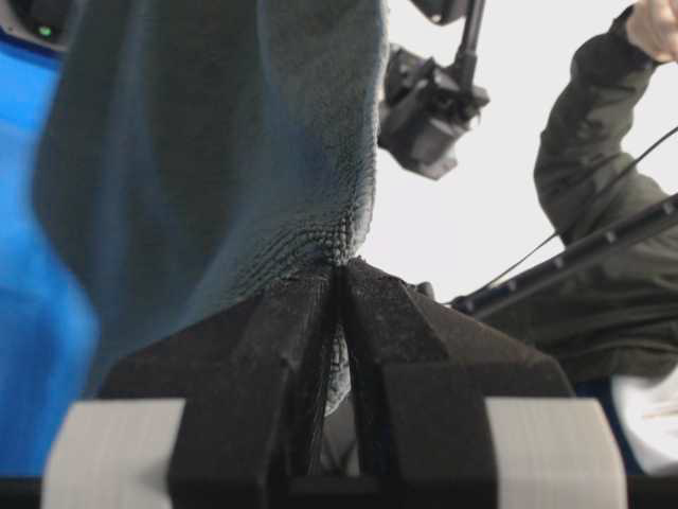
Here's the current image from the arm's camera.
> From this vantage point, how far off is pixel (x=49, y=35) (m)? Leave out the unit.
0.757
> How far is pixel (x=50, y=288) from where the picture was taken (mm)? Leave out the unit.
600
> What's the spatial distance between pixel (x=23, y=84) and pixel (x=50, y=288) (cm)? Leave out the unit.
24.6
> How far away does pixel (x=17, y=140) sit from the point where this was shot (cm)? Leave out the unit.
65.8
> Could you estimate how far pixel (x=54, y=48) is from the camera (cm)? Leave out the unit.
74.7
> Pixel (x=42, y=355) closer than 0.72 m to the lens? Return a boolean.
true
